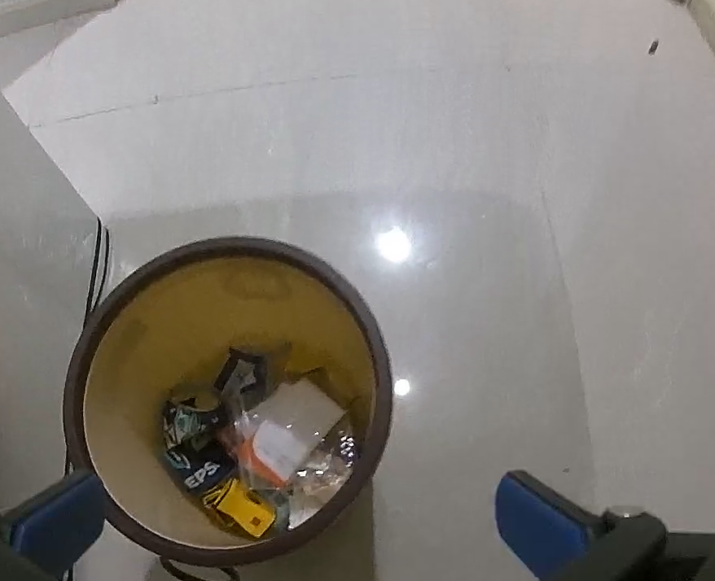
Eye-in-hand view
How far away from the viewer does pixel (652, 367) sit (cm)? No need to be exact.
67 cm

Distance between pixel (209, 99) and pixel (652, 367) please
(in cm) No need to be exact.
73 cm

Which has the larger depth value, pixel (531, 368) or pixel (209, 99)?
pixel (209, 99)

Which object, pixel (677, 522) or pixel (250, 62), has more distance to the camera?
pixel (250, 62)

